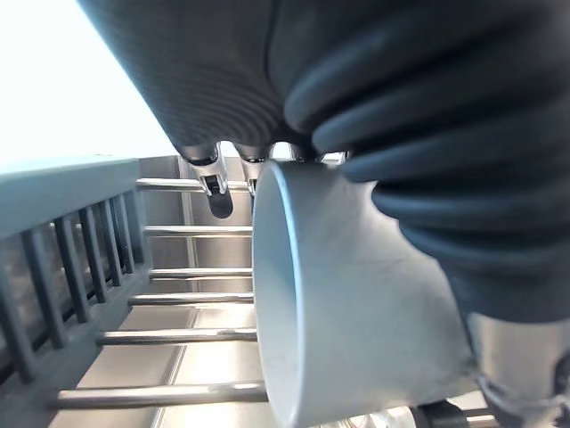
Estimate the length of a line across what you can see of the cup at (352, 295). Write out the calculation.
Real size: about 7.7 cm
Edges: (325, 163), (376, 411)
Size in pixels = sqrt((376 - 325)^2 + (411 - 163)^2) = 253 px
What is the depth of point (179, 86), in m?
0.069
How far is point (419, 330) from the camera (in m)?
0.076
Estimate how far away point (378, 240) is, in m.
0.080
